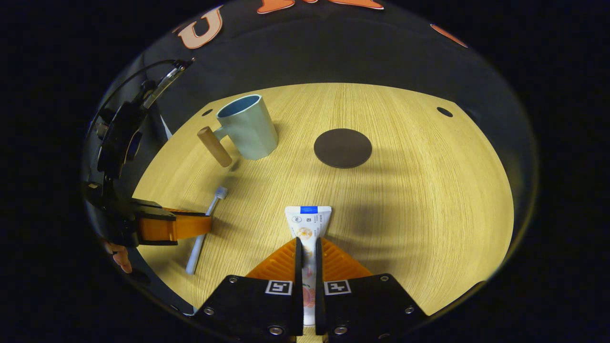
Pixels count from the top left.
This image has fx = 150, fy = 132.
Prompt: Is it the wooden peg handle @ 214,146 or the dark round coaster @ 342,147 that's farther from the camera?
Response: When the wooden peg handle @ 214,146 and the dark round coaster @ 342,147 are compared by camera distance, the farther is the dark round coaster.

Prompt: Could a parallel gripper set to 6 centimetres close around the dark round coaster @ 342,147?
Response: no

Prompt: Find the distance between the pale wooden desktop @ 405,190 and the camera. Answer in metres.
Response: The distance from the camera to the pale wooden desktop @ 405,190 is 0.205 metres.

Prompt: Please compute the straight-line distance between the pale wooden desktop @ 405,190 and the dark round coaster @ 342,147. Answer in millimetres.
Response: The estimated distance from the dark round coaster @ 342,147 to the pale wooden desktop @ 405,190 is 141 millimetres.

